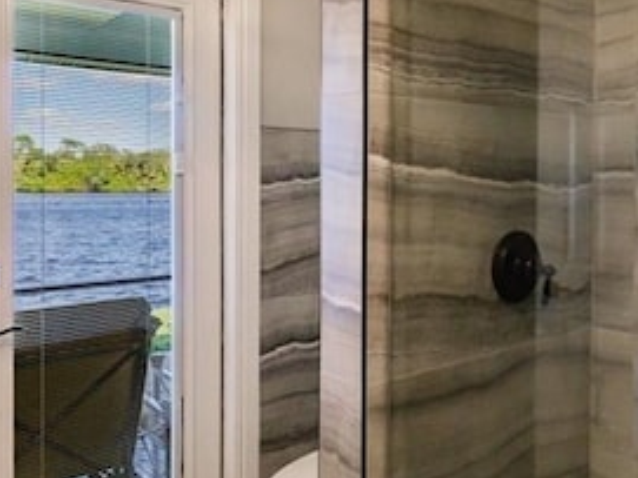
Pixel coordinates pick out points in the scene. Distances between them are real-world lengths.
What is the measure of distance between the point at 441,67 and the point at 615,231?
25.9 inches

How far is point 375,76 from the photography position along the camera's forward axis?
52.9 inches

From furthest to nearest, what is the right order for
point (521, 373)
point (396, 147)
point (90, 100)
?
1. point (90, 100)
2. point (521, 373)
3. point (396, 147)

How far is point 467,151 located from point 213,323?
3.92 feet

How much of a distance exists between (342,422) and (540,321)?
0.59m

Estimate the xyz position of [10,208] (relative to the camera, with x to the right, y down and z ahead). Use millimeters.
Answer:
(-817, -92, 2107)

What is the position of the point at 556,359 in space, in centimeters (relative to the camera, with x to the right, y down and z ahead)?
(61, 31, 173)

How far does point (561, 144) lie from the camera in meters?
1.66

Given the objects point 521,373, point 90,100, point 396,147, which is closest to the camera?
point 396,147

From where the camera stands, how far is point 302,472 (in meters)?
2.20

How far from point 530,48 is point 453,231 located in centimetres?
50

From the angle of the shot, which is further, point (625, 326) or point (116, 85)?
point (116, 85)

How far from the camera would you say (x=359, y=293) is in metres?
1.38

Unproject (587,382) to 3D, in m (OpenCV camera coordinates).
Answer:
(0.71, 0.38, 1.76)

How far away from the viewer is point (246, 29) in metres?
2.31

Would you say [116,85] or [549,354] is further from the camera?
[116,85]

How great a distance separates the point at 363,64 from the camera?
1337 mm

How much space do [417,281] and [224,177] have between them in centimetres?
107

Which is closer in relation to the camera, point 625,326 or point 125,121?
point 625,326

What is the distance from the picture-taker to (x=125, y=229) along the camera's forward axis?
2268 millimetres

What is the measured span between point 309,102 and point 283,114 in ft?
0.36

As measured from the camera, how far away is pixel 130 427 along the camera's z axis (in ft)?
7.75

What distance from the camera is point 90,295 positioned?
7.40 feet
